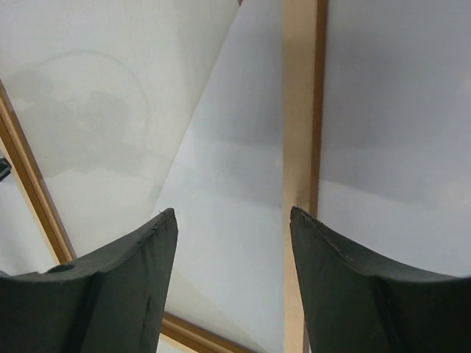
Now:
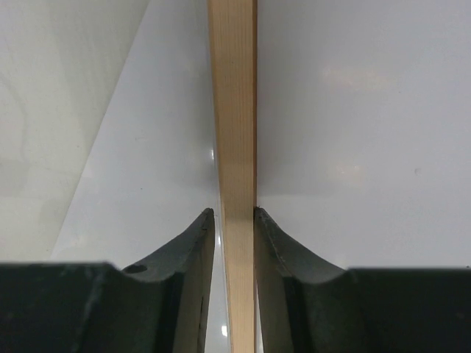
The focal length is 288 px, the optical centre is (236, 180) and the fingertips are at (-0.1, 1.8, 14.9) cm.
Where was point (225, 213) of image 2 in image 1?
[286, 203]
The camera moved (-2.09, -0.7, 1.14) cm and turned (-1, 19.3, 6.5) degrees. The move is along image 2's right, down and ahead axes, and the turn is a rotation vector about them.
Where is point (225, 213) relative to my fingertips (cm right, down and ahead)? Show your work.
Match in image 1: (286, 203)
Lens distortion: small
Without the rotation = (286, 203) rotated by (1, -19.3, -6.5) degrees = (190, 198)
Parallax in x = 190 - 225 = -35 px
Pixels from centre = 190 - 236 = -46 px
Depth = (focal length × move right - pixels from centre × move ahead) / parallax = (288 × (-2.09) - (-46) × 1.14) / (-35) = (-601.92 - (-52.44)) / (-35) = -549.48 / (-35) = 15.7 cm
Right of the camera = (x - centre x) × depth / focal length = (225 - 236) × 15.7 / 288 = -0.6 cm
Down from the camera = (y - centre y) × depth / focal length = (213 - 180) × 15.7 / 288 = 1.8 cm
From the fingertips = (right, down, depth) - fingertips = (-0.6, 1.8, 15.7) - (-0.1, 1.8, 14.9) = (-0.5, 0.0, 0.8) cm
If I closed now, would that point be between the fingertips? yes
